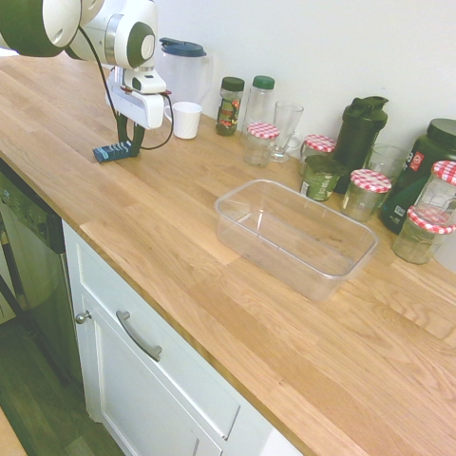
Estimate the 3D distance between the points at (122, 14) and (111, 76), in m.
0.208
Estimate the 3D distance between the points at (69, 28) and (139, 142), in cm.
54.0
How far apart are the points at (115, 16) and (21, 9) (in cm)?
42.2
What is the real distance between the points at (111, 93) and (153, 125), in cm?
16.9
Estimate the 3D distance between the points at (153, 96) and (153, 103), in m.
0.015
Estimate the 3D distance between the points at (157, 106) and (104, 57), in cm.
15.2
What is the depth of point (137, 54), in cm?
71.6
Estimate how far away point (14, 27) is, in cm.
34.0
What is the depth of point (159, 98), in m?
0.824
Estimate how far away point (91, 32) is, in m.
0.700
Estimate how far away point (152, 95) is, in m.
0.816
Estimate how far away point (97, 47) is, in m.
0.711
